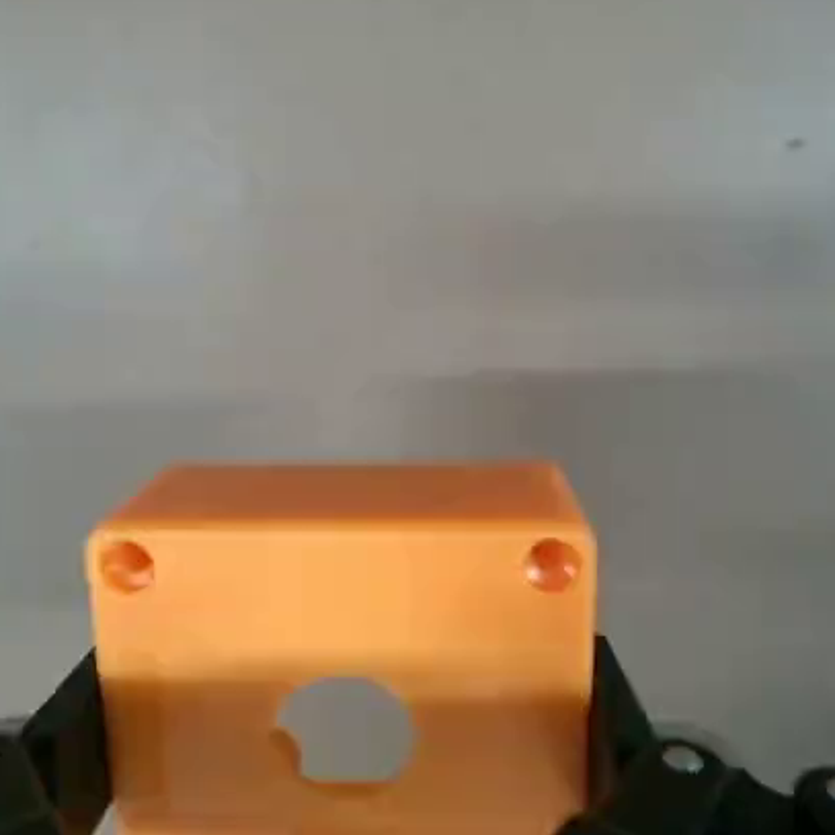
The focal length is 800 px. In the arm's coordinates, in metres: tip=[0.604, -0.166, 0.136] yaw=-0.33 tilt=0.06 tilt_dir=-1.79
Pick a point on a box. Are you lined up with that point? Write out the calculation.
Box: pixel (343, 628)
Where the gripper would land: (384, 461)
Gap right in the image ~ 0.000 m
Gap up in the image ~ 0.022 m (as if seen from straight overhead; perspective puts the point's pixel below the landing spot)
Image right, in the arm's axes = (cos(yaw), sin(yaw)) = (cos(-0.33), sin(-0.33)) = (0.946, -0.324)
Image up, in the arm's axes = (-sin(yaw), cos(yaw)) = (0.324, 0.946)
Move = gap right * image right + gap up * image up = 0.000 * (0.946, -0.324) + 0.022 * (0.324, 0.946) = (0.007, 0.021) m
Goal = tip + move = (0.604, -0.166) + (0.007, 0.021) = (0.611, -0.145) m
Distance to move = sqrt(0.007**2 + 0.021**2) = 0.022 m
Lined up (within 0.02 m)? 0.022 >= 0.02, so no
